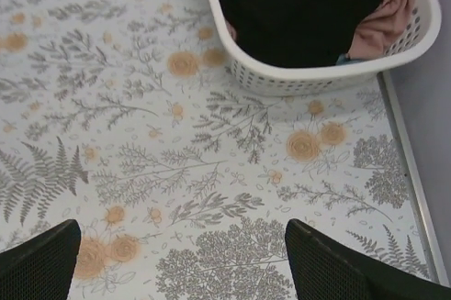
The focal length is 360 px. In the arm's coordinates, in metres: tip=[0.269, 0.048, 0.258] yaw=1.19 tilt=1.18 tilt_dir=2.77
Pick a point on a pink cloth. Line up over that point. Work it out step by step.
Pink cloth: at (383, 27)
Spot straight below the gripper: (186, 269)
Offset right in the picture ≈ 0.230 m
Offset up in the picture ≈ 0.273 m
Picture right, in the arm's axes = (cos(yaw), sin(yaw)) = (cos(1.19), sin(1.19)) = (0.372, 0.928)
Picture up, in the arm's axes = (-sin(yaw), cos(yaw)) = (-0.928, 0.372)
Move = offset right · picture right + offset up · picture up = 0.230 · (0.372, 0.928) + 0.273 · (-0.928, 0.372) = (-0.168, 0.315) m
Target = tip + move = (0.269, 0.048) + (-0.168, 0.315) = (0.101, 0.363) m
Distance to move = √((-0.168)² + 0.315²) = 0.357 m
Lined up already (within 0.02 m)? 0.357 ≥ 0.02, so no
